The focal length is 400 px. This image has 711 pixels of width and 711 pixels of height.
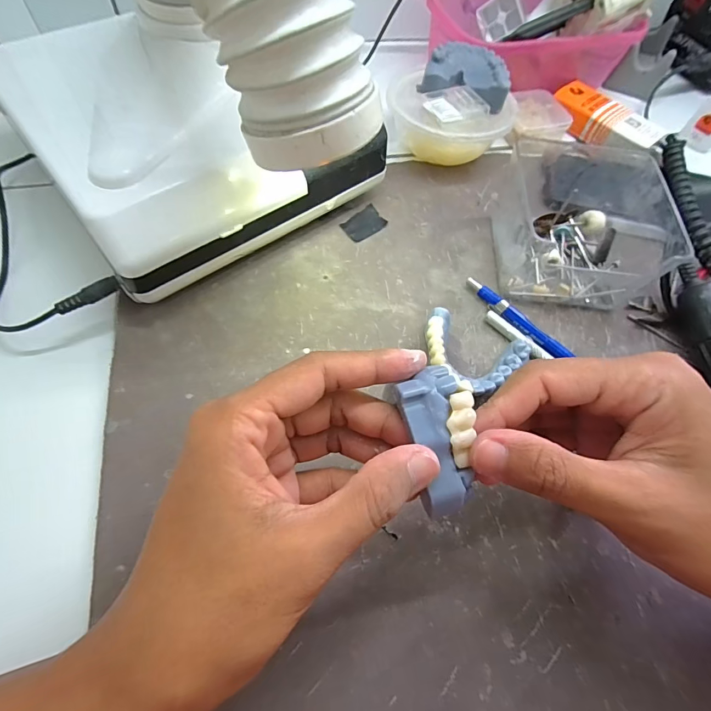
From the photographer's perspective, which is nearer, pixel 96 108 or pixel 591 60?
pixel 96 108

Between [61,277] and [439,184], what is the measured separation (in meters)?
0.302

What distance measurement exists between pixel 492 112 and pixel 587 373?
0.835 feet

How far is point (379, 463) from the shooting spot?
14.3 cm

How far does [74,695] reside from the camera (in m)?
0.114

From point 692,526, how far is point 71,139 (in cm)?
32.6

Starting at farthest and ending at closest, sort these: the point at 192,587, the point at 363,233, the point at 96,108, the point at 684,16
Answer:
the point at 684,16, the point at 363,233, the point at 96,108, the point at 192,587

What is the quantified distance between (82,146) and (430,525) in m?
0.274

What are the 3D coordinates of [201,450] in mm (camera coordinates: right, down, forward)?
(-51, 32, 134)

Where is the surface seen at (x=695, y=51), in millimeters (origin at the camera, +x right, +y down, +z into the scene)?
(357, -318, 423)

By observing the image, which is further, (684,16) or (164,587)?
(684,16)

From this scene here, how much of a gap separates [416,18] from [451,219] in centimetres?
21.2

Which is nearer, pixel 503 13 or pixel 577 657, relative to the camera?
pixel 577 657

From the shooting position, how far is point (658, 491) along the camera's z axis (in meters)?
0.134

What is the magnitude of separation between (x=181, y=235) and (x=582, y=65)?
0.420 metres

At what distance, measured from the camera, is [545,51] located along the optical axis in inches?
14.87

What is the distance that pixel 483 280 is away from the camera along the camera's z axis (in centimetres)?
28.7

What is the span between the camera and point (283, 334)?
255 mm

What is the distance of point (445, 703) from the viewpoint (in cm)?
17.5

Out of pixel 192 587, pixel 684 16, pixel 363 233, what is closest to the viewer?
pixel 192 587

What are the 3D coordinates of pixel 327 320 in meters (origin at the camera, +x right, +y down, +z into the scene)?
(-0.018, -0.023, 0.263)

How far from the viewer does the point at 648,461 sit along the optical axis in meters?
0.142

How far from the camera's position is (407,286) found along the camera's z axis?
280mm
